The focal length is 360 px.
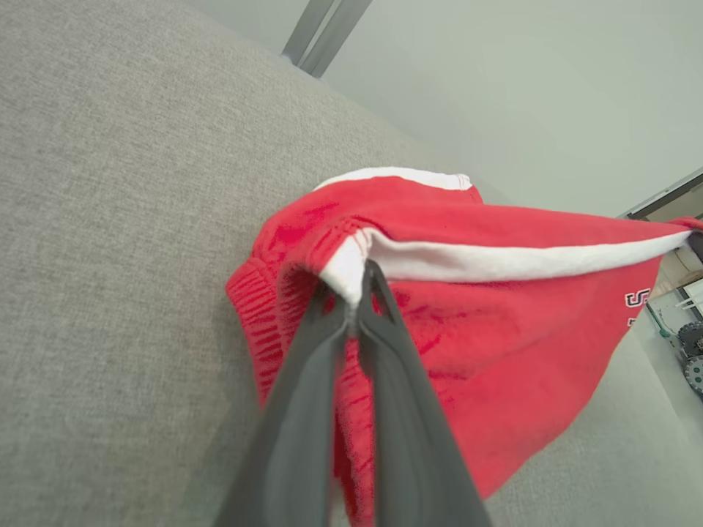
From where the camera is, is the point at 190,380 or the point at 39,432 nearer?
the point at 39,432

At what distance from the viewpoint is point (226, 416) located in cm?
13.2

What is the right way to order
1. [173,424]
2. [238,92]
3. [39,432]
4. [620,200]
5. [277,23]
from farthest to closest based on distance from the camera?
[620,200], [277,23], [238,92], [173,424], [39,432]

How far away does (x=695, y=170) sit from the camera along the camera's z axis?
88.8 cm

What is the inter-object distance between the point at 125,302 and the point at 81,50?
0.144m

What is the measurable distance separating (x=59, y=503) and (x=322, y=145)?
23.2cm

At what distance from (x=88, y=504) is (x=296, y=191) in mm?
167

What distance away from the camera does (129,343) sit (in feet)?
0.406

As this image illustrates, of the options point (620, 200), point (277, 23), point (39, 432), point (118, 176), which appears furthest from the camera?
point (620, 200)

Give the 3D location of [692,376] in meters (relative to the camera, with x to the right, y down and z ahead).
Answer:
(1.863, 0.620, 1.944)

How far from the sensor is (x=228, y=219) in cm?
17.3

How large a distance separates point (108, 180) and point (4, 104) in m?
0.051

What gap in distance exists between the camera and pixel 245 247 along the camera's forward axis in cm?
17.2

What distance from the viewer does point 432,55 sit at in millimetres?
610

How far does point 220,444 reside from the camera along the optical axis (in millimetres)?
127

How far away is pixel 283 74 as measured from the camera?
298 mm

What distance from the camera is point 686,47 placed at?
0.635 meters

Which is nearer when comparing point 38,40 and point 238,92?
point 38,40

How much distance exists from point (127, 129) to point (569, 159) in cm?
93.5

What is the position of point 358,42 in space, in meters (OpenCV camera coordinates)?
(0.012, -0.371, 0.583)

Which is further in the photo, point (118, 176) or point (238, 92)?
point (238, 92)

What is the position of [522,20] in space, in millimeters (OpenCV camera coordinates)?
(284, -403, 577)

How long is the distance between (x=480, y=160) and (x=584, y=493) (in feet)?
2.317
